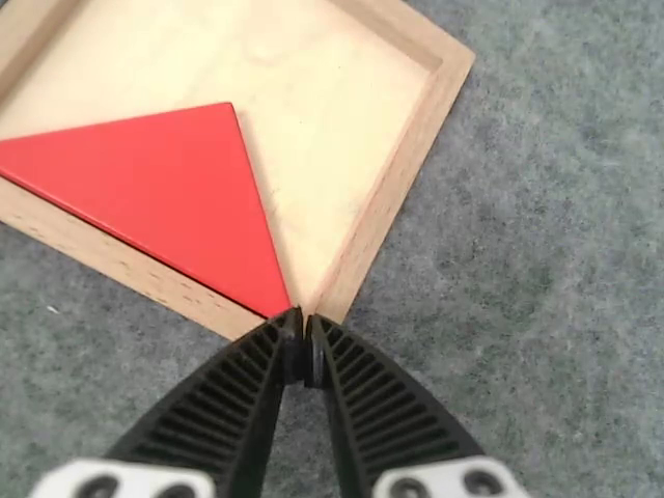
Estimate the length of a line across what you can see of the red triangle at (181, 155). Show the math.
Actual size ≈ 4.4 cm
Edge pixels: (133, 245), (208, 106)
Apparent size = sqrt((208 - 133)^2 + (245 - 106)^2) = 158 px
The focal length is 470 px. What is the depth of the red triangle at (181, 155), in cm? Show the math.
Depth = focal length * actual size / apparent size = 470 * 4.4 / 158 = 13.1 cm
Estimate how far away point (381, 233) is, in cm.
15.2
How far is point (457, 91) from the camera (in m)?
0.162
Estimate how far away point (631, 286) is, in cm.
17.7
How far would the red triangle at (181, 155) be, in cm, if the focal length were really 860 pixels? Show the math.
Depth = focal length * actual size / apparent size = 860 * 4.4 / 158 = 23.9 cm
